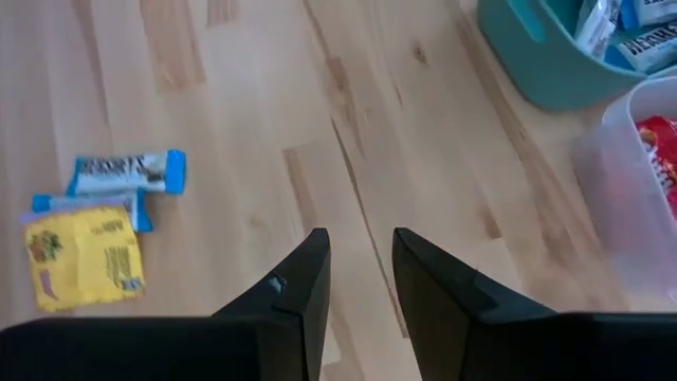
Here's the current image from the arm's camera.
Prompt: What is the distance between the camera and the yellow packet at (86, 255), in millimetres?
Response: It's roughly 245 millimetres from the lens.

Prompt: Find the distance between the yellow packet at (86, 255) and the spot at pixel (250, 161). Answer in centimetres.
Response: The distance is about 13.4 centimetres.

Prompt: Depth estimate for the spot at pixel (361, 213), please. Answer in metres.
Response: I'd say 0.250 metres.

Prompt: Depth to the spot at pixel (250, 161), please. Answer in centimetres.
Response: Around 26.6 centimetres.

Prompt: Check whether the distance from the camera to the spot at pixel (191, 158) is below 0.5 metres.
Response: Yes

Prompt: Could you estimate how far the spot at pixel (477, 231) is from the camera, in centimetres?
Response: Maybe 24.1 centimetres.

